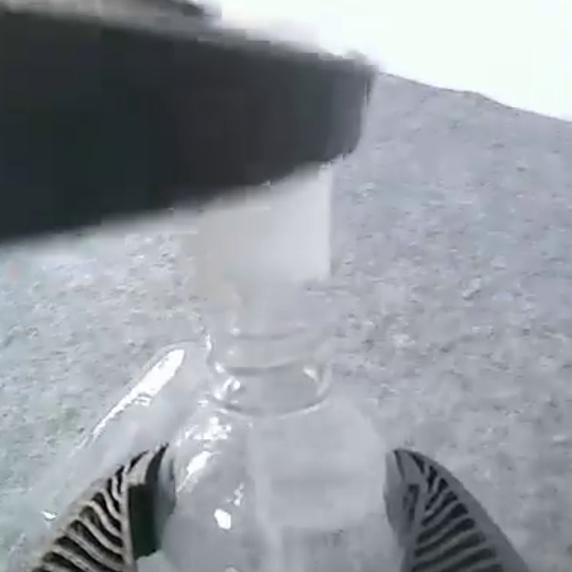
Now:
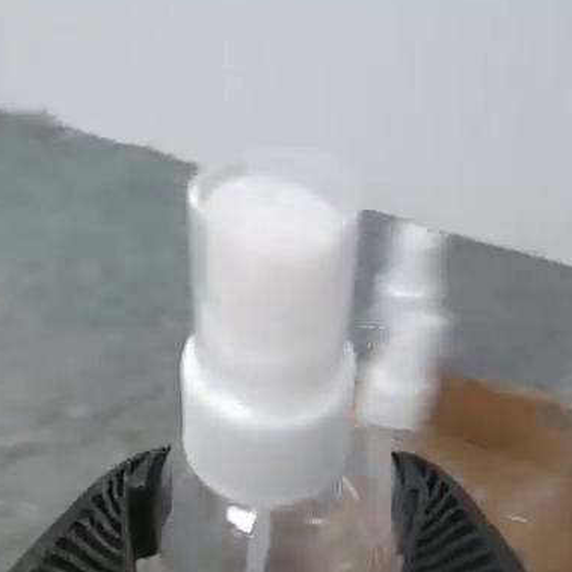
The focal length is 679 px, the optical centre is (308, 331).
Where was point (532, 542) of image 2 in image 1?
out of view
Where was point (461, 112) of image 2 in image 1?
out of view
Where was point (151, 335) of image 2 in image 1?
[467, 286]
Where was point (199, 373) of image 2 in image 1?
moved
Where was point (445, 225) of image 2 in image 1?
out of view
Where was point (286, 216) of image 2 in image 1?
moved
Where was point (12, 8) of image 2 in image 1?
out of view
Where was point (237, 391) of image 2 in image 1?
moved
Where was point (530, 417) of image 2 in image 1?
out of view
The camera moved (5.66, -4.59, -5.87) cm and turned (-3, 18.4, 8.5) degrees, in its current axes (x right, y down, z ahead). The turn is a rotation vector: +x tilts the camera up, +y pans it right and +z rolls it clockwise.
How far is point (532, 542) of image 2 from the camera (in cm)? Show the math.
Same point in image 1: out of view, so can't triangulate
Depth by eye: about 32.9 cm
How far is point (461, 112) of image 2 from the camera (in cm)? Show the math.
Same point in image 1: out of view, so can't triangulate
Depth by eye: about 43.6 cm
